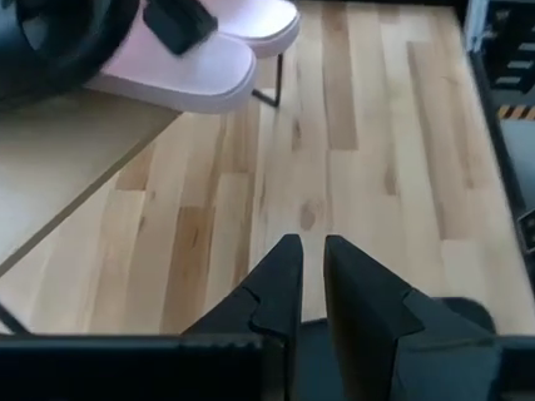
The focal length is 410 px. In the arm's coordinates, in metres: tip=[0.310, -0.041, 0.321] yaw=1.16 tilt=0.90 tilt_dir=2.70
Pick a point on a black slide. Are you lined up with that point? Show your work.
Black slide: at (13, 50)
Going straight down, the gripper lands at: (283, 386)
Offset right in the image ≈ -0.174 m
Offset up in the image ≈ 0.160 m
Image right, in the arm's axes = (cos(yaw), sin(yaw)) = (cos(1.16), sin(1.16)) = (0.399, 0.917)
Image up, in the arm's axes = (-sin(yaw), cos(yaw)) = (-0.917, 0.399)
Move = offset right * image right + offset up * image up = -0.174 * (0.399, 0.917) + 0.160 * (-0.917, 0.399) = (-0.216, -0.096) m
Goal = tip + move = (0.310, -0.041) + (-0.216, -0.096) = (0.094, -0.137) m
Length of the move = sqrt((-0.216)^2 + (-0.096)^2) = 0.236 m
Lined up (within 0.02 m)? 0.236 >= 0.02, so no
